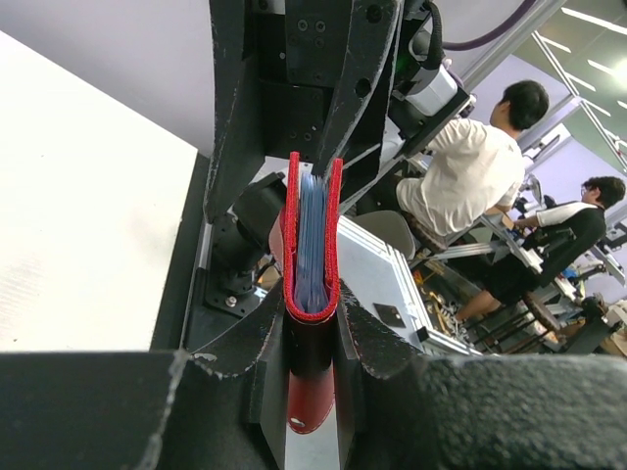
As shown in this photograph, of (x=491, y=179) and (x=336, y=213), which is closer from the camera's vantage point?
(x=336, y=213)

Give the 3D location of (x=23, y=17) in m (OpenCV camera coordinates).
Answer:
(-0.455, -0.348, 0.593)

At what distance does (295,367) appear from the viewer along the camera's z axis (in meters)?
0.117

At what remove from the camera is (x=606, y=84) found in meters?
3.606

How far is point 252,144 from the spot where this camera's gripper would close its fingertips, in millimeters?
112

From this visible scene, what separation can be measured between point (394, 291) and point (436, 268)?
2409mm

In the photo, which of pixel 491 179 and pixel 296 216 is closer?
pixel 296 216

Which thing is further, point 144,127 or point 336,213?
point 144,127

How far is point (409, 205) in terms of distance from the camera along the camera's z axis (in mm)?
1968

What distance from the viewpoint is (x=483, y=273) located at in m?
3.320

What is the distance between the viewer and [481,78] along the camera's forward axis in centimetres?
74.4

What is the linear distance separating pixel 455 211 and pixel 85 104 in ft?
5.493

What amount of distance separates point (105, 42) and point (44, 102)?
0.178 metres

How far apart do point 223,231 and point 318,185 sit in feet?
1.461

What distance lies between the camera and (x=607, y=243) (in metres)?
3.473

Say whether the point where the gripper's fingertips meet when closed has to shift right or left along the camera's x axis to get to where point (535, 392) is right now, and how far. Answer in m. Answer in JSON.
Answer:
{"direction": "right", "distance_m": 0.020}

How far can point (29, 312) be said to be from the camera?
1.121ft

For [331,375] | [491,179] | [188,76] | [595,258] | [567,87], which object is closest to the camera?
[331,375]

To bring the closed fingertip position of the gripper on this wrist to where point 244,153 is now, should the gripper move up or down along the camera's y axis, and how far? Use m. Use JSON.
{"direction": "up", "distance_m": 0.067}

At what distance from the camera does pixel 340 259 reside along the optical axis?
0.812m

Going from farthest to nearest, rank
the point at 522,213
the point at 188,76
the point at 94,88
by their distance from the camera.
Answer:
1. the point at 522,213
2. the point at 188,76
3. the point at 94,88

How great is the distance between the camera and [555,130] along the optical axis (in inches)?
122.96

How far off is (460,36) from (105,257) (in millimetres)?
715

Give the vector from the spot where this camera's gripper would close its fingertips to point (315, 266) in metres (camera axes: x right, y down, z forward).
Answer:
(0.002, -0.009, -0.033)

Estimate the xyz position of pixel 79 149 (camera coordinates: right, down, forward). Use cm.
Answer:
(-31.6, -12.3, 51.0)

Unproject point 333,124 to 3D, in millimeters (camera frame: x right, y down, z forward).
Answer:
(9, -56, 185)

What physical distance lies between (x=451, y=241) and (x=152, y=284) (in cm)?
200.1
